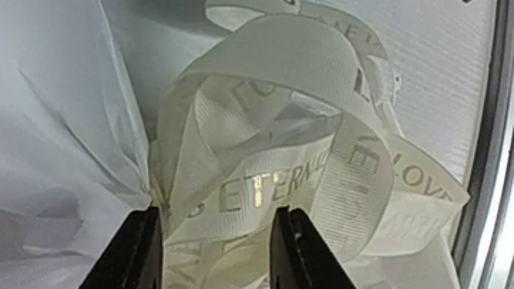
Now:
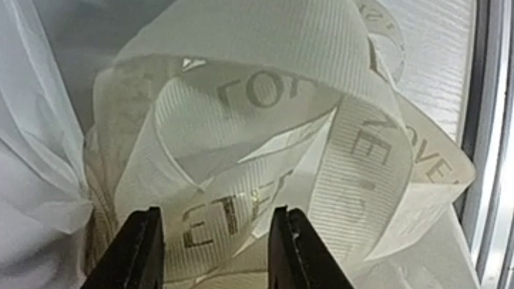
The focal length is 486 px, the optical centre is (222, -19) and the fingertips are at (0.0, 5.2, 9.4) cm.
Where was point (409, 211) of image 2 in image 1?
[399, 215]
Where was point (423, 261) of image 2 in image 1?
[415, 283]
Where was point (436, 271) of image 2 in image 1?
out of view
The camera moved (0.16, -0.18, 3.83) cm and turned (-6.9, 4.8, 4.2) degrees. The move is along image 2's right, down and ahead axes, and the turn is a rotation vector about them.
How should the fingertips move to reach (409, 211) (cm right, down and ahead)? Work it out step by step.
In image 1: (399, 215)
Lens distortion: too large to triangulate
Depth ≈ 11.1 cm
Right of the camera ≈ 4.9 cm
Down from the camera ≈ 6.0 cm
Offset = (right, down, depth) - fingertips = (4.9, 6.0, 11.1) - (0.0, 5.2, 9.4) = (4.9, 0.8, 1.7) cm
Is that point where the fingertips would close? maybe
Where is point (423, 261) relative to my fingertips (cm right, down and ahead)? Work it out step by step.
In image 1: (415, 283)
Lens distortion: too large to triangulate
Depth ≈ 14.0 cm
Right of the camera ≈ 7.0 cm
Down from the camera ≈ 9.8 cm
Offset = (right, down, depth) - fingertips = (7.0, 9.8, 14.0) - (0.0, 5.2, 9.4) = (7.0, 4.6, 4.6) cm
Is that point where the fingertips would close? no
